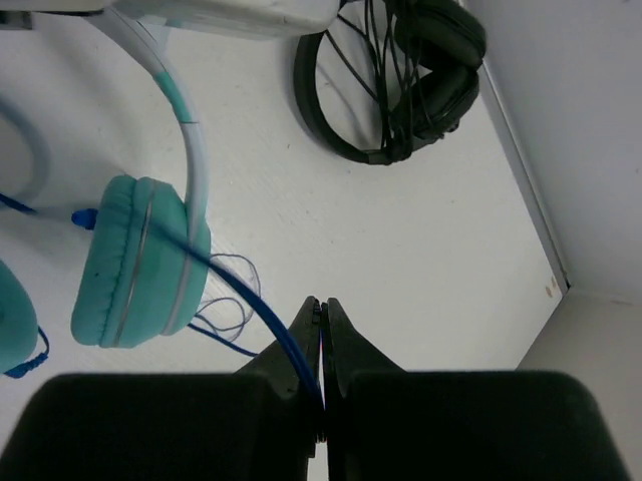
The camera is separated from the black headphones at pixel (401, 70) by 39.3 centimetres.
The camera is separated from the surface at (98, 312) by 17.9 centimetres.
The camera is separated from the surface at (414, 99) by 37.6 centimetres.
